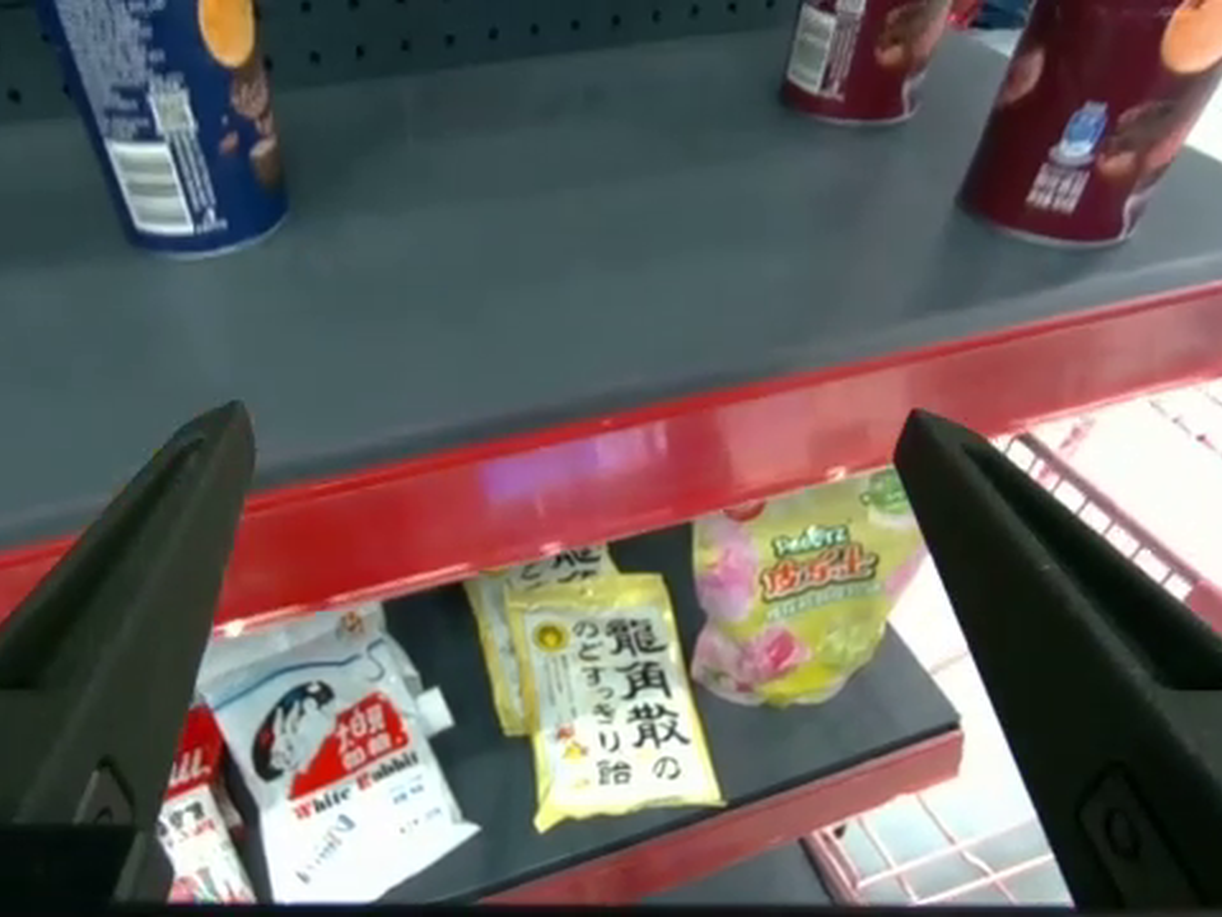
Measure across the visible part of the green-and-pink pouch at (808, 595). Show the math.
Actual size ≈ 14.2 cm
Opposite edges: (704, 622), (907, 571)
Size in pixels = √((907 − 704)² + (622 − 571)²) = 209 px
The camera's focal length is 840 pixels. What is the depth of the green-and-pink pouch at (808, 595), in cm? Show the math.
Distance from the camera = focal length × actual size / size in pixels = 840 × 14.2 / 209 = 57.1 cm
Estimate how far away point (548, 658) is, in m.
0.635
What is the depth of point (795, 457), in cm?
27.5
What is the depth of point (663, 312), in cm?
28.9
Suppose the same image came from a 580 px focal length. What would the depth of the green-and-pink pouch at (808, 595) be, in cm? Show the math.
Distance from the camera = focal length × actual size / size in pixels = 580 × 14.2 / 209 = 39.4 cm
